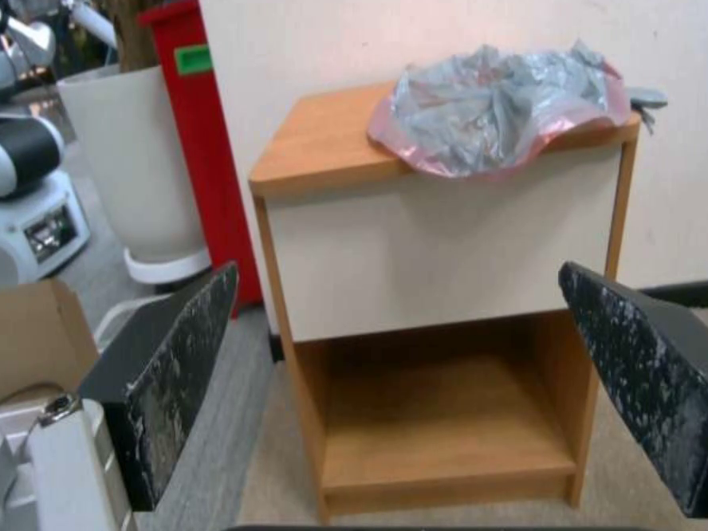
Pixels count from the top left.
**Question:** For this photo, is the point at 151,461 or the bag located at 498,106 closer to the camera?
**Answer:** The point at 151,461 is closer to the camera.

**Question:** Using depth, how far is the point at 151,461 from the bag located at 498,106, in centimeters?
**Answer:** It's about 38.9cm.

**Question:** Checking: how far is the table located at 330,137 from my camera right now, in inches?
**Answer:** Around 18.4in.

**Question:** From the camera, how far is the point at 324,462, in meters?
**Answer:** 0.605m or so.

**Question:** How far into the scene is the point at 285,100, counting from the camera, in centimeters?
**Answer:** 70.6cm, roughly.

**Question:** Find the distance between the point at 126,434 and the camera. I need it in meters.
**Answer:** About 0.074m from the camera.

